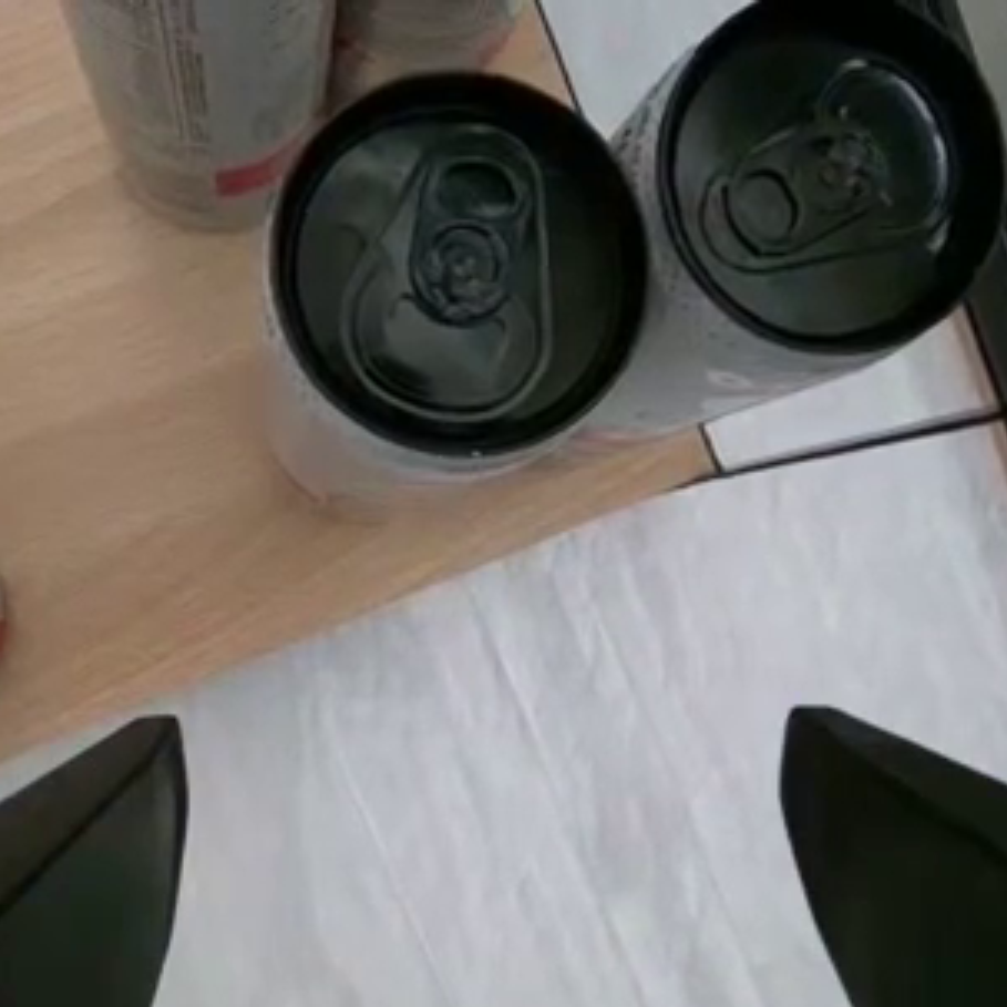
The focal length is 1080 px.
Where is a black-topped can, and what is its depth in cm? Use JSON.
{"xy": [460, 244], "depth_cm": 14.9}
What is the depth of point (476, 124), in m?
0.149
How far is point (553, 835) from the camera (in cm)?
35.4
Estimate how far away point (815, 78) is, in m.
0.154
